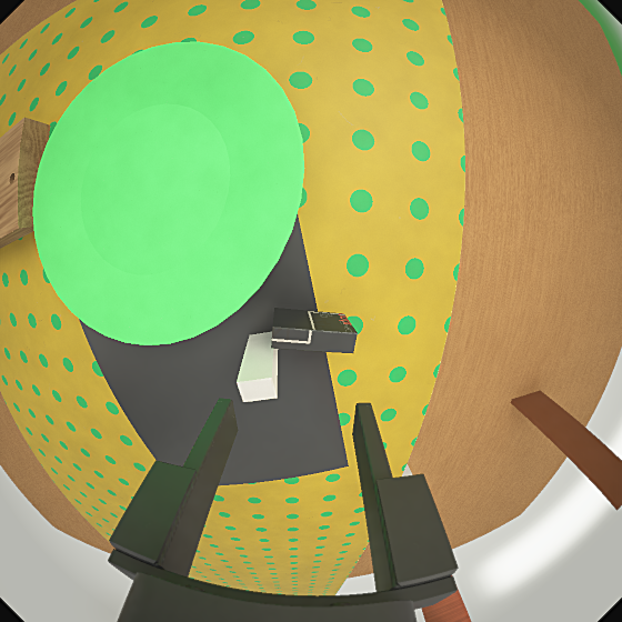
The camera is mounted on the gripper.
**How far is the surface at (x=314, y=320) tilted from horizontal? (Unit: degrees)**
90°.

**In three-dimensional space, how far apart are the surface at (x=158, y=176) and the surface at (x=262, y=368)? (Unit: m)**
0.17 metres.

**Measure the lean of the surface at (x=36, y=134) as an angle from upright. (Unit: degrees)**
0°.

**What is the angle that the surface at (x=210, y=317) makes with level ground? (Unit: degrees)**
23°.

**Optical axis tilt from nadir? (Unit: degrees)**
19°.

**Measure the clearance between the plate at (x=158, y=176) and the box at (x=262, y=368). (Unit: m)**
0.03 metres.

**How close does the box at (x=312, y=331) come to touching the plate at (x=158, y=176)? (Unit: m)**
0.02 metres.

